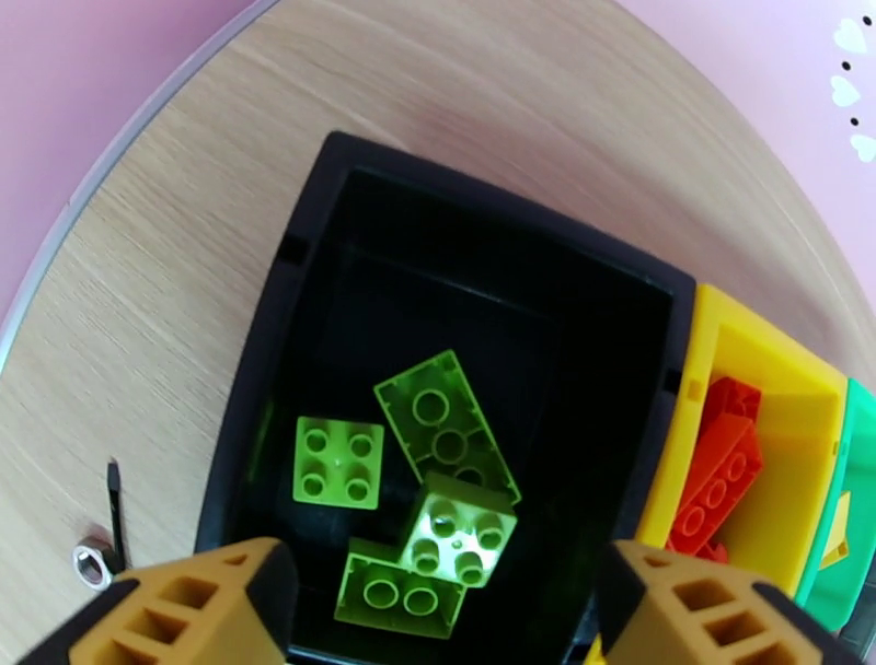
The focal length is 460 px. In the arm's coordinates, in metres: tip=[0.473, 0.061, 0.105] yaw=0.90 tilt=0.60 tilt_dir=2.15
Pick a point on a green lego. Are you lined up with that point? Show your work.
Green lego: pixel (433, 411)
Spot straight below the gripper: (414, 505)
Gap right in the picture ~ 0.010 m
Gap up in the picture ~ 0.029 m
Picture right, in the arm's axes = (cos(yaw), sin(yaw)) = (cos(0.90), sin(0.90)) = (0.622, 0.783)
Picture up, in the arm's axes = (-sin(yaw), cos(yaw)) = (-0.783, 0.622)
Move = gap right * picture right + gap up * picture up = 0.010 * (0.622, 0.783) + 0.029 * (-0.783, 0.622) = (-0.016, 0.026) m
New position = tip + move = (0.473, 0.061) + (-0.016, 0.026) = (0.457, 0.087) m
Length of the move = sqrt((-0.016)**2 + 0.026**2) = 0.031 m
Lined up (within 0.02 m)? 0.031 >= 0.02, so no
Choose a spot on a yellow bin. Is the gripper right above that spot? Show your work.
Yellow bin: pixel (768, 534)
Spot straight below the gripper: (414, 505)
Gap right in the picture ~ 0.169 m
Gap up in the picture ~ -0.039 m
Picture right, in the arm's axes = (cos(yaw), sin(yaw)) = (cos(0.90), sin(0.90)) = (0.622, 0.783)
Picture up, in the arm's axes = (-sin(yaw), cos(yaw)) = (-0.783, 0.622)
Move = gap right * picture right + gap up * picture up = 0.169 * (0.622, 0.783) + (-0.039) * (-0.783, 0.622) = (0.136, 0.108) m
New position = tip + move = (0.473, 0.061) + (0.136, 0.108) = (0.609, 0.169) m
Length of the move = sqrt(0.136**2 + 0.108**2) = 0.174 m
Lined up (within 0.02 m)? 0.174 >= 0.02, so no
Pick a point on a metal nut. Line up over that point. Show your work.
Metal nut: pixel (95, 562)
Spot straight below the gripper: (414, 505)
Gap right in the picture ~ -0.148 m
Gap up in the picture ~ -0.051 m
Picture right, in the arm's axes = (cos(yaw), sin(yaw)) = (cos(0.90), sin(0.90)) = (0.622, 0.783)
Picture up, in the arm's axes = (-sin(yaw), cos(yaw)) = (-0.783, 0.622)
Move = gap right * picture right + gap up * picture up = -0.148 * (0.622, 0.783) + (-0.051) * (-0.783, 0.622) = (-0.052, -0.148) m
New position = tip + move = (0.473, 0.061) + (-0.052, -0.148) = (0.421, -0.087) m
Length of the move = sqrt((-0.052)**2 + (-0.148)**2) = 0.157 m
Lined up to begin with (within 0.02 m)? 0.157 >= 0.02, so no
